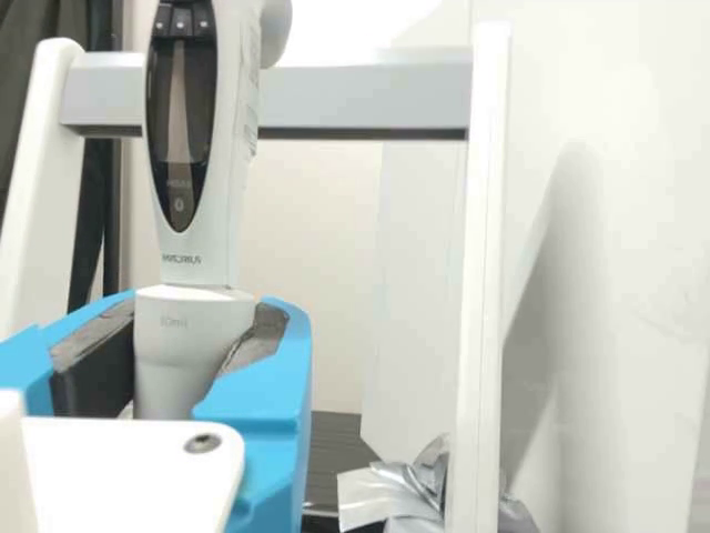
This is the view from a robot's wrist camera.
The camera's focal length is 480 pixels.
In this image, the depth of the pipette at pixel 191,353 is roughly 11.0 centimeters.
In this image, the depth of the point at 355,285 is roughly 103.5 centimeters.
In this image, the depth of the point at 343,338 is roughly 104.3 centimeters.
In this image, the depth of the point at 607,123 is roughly 27.5 centimeters.
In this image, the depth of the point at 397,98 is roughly 27.5 centimeters.
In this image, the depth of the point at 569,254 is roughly 29.5 centimeters.
